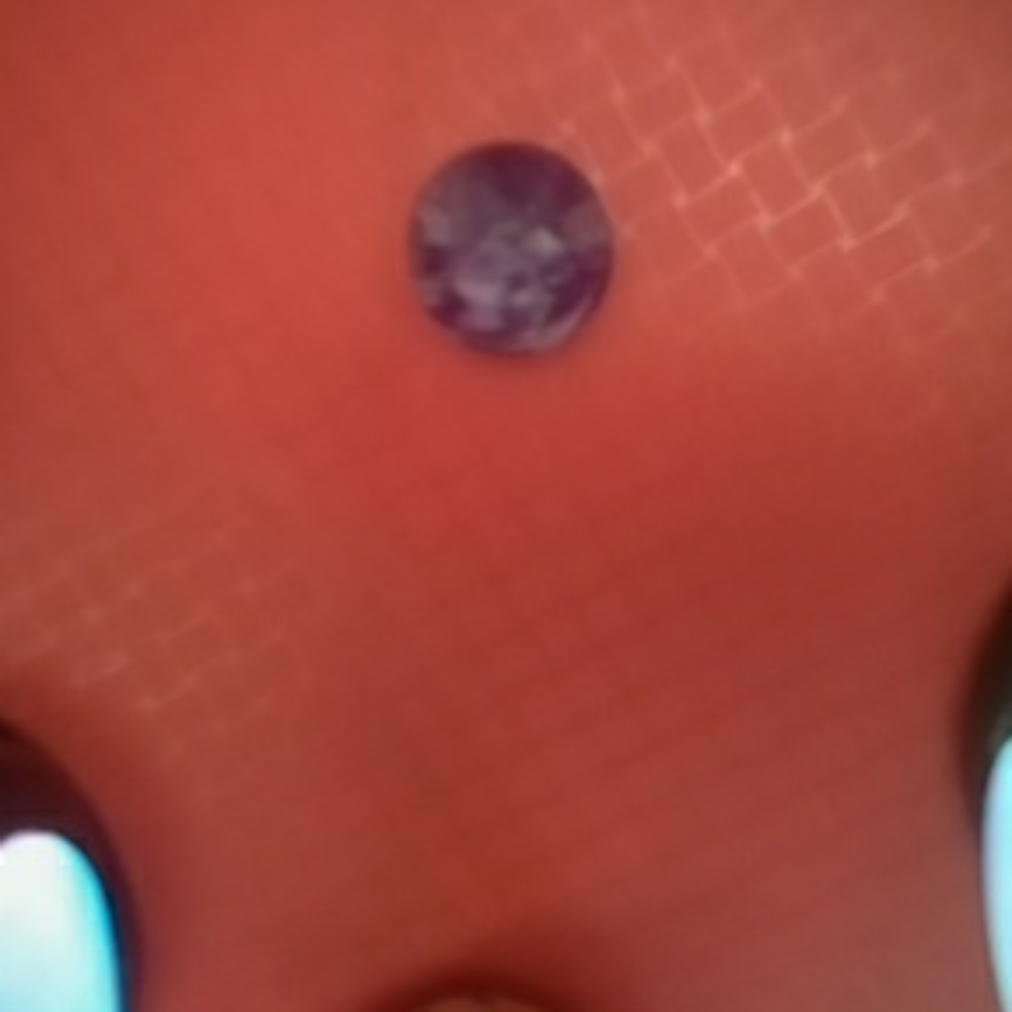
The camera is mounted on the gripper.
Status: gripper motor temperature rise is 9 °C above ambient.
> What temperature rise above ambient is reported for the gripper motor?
9 °C
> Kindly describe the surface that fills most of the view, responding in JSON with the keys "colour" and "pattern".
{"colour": "red", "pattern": "faint grid of pale lines in places"}
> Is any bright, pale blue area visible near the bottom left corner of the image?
Yes, a bright, pale blue area is visible near the bottom left corner.
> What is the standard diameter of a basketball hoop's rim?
The standard diameter of a basketball hoop's rim is 18 inches, or approximately 46 centimetres.
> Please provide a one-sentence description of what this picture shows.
The picture is a blurry close-up of a reddish surface with a dark, round, mottled object on it, faint grid-like patterns of light lines, and dark curved shapes with bright bluish areas at the lower edges.
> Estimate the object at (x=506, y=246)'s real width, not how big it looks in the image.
About 24 millimeters
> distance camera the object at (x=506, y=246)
About 135 millimeters
